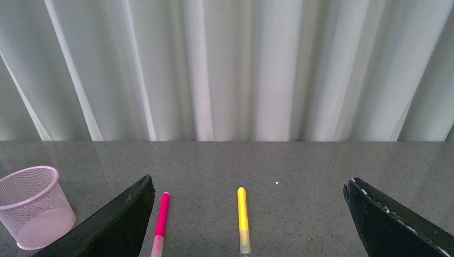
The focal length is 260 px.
pens left to put away: 4 pens
**Question:** need a one-sentence alt text for this frame
**Answer:** Two slim sticks, one pink and one yellow, lie on a grey surface near a pale pink mesh cup, with black gripper fingers in front and a light curtain behind.

**Question:** what's the yellow stick-like thing resting on, and what's behind it? reply as JSON with keys "on" and "behind"
**Answer:** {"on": "dark grey speckled surface", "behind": "pale curtain"}

**Question:** what does the holder on the left look like it's made of?
**Answer:** It looks like plastic or coated wire mesh.

**Question:** From the tips of the fingers, how far is it to the yellow marker at [243, 214], in centimeters? Leave out the unit.
**Answer:** 35.8

**Question:** how many pens are still left to put away per the log?
**Answer:** 4 pens

